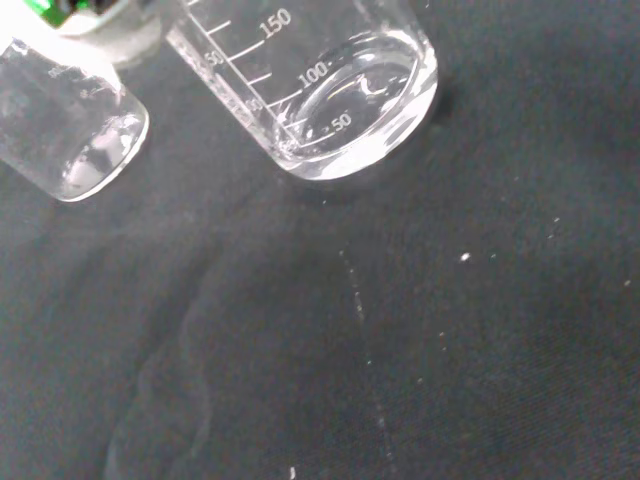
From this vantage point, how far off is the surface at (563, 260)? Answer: 13.5 cm
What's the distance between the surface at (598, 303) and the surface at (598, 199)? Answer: 2.7 cm
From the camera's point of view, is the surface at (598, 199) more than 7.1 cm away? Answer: yes
